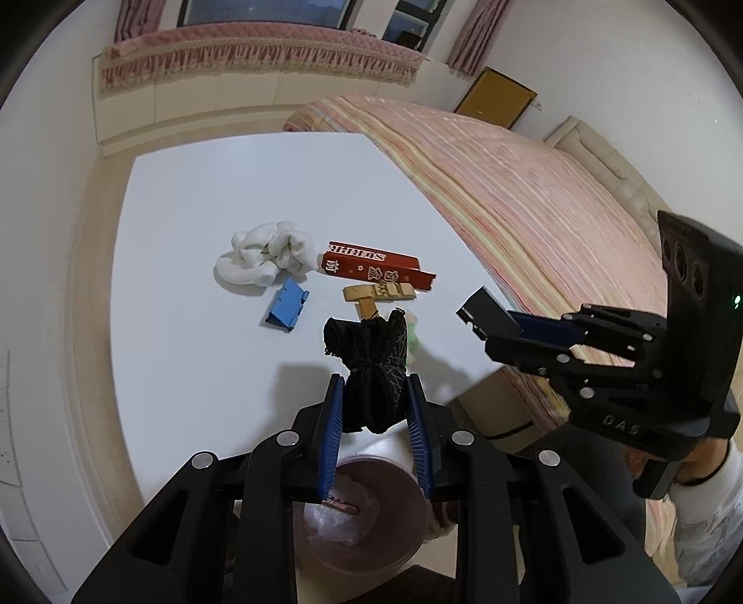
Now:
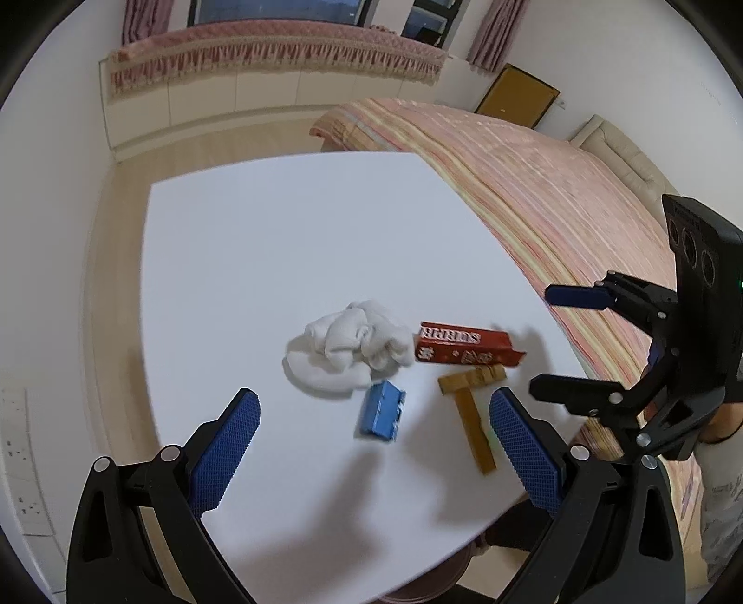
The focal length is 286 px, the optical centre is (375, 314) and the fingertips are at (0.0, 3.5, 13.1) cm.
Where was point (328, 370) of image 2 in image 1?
[243, 267]
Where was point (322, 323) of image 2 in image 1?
[243, 232]
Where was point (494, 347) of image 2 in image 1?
[401, 267]
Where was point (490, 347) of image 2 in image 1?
[396, 266]
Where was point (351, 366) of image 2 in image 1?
[261, 263]
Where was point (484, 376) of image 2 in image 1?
[389, 290]
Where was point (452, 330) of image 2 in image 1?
[358, 249]
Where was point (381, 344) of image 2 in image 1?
[284, 242]
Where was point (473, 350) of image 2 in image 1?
[378, 267]
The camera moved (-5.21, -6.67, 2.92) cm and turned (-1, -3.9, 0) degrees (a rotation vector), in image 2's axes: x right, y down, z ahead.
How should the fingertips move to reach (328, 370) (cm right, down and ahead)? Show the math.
In image 1: (243, 267)
Lens distortion: small
Without the rotation = (243, 267) rotated by (1, 3.9, 0) degrees = (266, 263)
Parallax in y = 263 − 370 = -107 px
Pixels from centre = 263 − 314 = -51 px
Depth = (focal length × move down − pixels from centre × move ahead) ÷ parallax = (286 × (-6.67) − (-51) × 2.92) ÷ (-107) = (-1907.62 − (-148.92)) ÷ (-107) = -1758.7 ÷ (-107) = 16.4 cm
Right of the camera = (x − centre x) × depth ÷ focal length = (328 − 375) × 16.4 ÷ 286 = -2.7 cm
Down from the camera = (y − centre y) × depth ÷ focal length = (370 − 314) × 16.4 ÷ 286 = 3.2 cm
From the fingertips = (right, down, depth) − fingertips = (-2.7, 3.2, 16.4) − (0.0, 3.5, 13.1) = (-2.7, -0.3, 3.3) cm
Would closing now pinch that exact spot? no
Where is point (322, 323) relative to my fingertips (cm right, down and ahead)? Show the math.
In image 1: (243, 232)
Lens distortion: too large to triangulate
Estimated depth ≈ 15.7 cm
Right of the camera = (x − centre x) × depth ÷ focal length = (322 − 375) × 15.7 ÷ 286 = -2.9 cm
Down from the camera = (y − centre y) × depth ÷ focal length = (323 − 314) × 15.7 ÷ 286 = 0.5 cm
From the fingertips = (right, down, depth) − fingertips = (-2.9, 0.5, 15.7) − (0.0, 3.5, 13.1) = (-2.9, -3.0, 2.6) cm
Would closing now pinch that exact spot? no
